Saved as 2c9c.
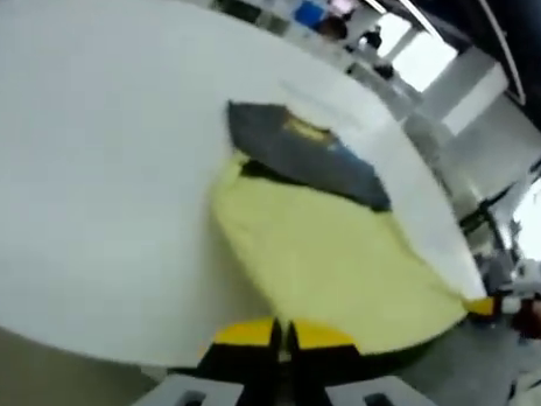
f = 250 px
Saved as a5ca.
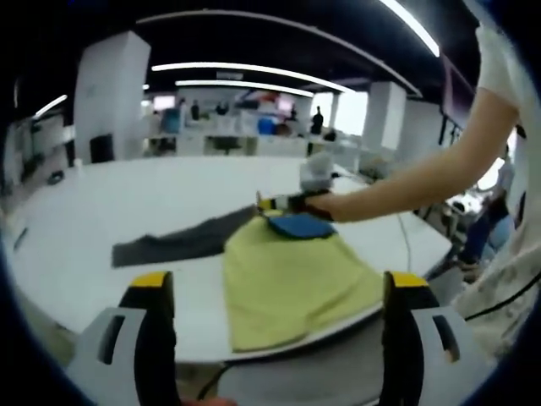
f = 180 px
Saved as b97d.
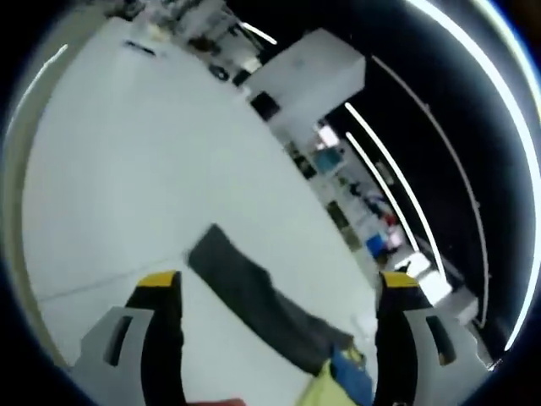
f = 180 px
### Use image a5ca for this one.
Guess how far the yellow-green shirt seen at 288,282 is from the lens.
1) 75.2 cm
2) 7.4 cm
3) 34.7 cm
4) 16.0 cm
3

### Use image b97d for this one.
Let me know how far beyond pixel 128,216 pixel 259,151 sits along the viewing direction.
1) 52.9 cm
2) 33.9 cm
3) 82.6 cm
1

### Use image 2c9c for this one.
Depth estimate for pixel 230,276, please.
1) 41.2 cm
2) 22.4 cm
2

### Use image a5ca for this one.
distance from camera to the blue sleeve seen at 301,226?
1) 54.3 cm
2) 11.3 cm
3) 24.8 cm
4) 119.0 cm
1

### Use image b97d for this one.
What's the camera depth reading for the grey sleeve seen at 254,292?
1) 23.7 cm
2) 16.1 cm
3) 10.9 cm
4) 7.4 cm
1

